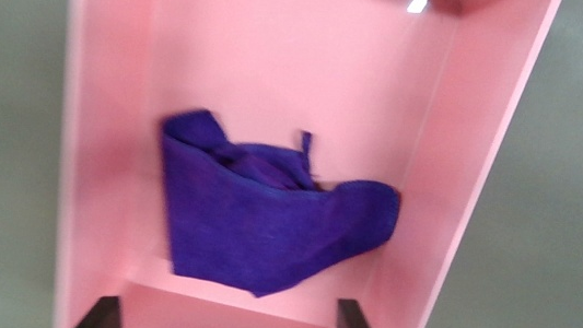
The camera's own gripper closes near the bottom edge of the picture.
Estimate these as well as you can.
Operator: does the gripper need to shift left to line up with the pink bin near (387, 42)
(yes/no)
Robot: No
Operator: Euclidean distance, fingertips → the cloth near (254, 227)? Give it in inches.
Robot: About 6.2 in
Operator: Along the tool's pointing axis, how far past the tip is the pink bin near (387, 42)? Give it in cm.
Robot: About 16.0 cm
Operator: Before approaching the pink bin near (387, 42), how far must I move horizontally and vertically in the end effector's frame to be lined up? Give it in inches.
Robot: Right: 4.1 in and up: 5.0 in
